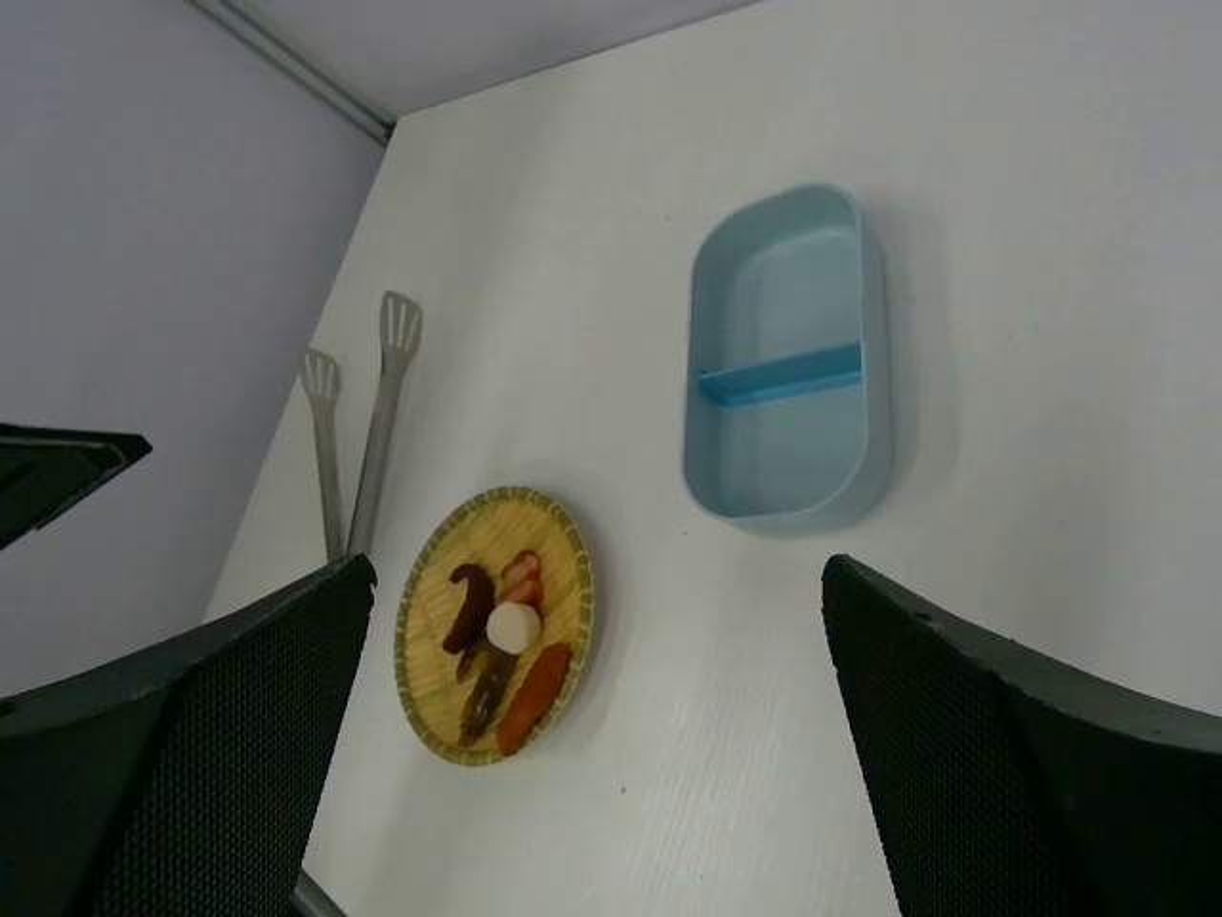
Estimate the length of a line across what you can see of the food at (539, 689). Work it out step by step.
Actual size: about 6.8 cm
Opposite edges: (504, 751), (565, 645)
Apparent size = sqrt((565 - 504)^2 + (751 - 645)^2) = 122 px
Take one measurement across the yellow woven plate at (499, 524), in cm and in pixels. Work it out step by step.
Actual size: about 17.8 cm
Opposite edges: (459, 763), (528, 487)
Apparent size = sqrt((528 - 459)^2 + (763 - 487)^2) = 284 px
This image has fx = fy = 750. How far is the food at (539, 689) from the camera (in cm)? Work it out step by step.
Depth = focal length * actual size / apparent size = 750 * 6.8 / 122 = 41.8 cm
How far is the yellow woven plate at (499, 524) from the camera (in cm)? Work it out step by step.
Depth = focal length * actual size / apparent size = 750 * 17.8 / 284 = 47.0 cm
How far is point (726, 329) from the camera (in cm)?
44.9
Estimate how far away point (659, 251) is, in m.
0.523
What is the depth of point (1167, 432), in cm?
30.5
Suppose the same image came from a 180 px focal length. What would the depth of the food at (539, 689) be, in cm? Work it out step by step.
Depth = focal length * actual size / apparent size = 180 * 6.8 / 122 = 10.0 cm
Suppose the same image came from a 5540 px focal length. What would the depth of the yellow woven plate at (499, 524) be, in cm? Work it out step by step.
Depth = focal length * actual size / apparent size = 5540 * 17.8 / 284 = 347.2 cm
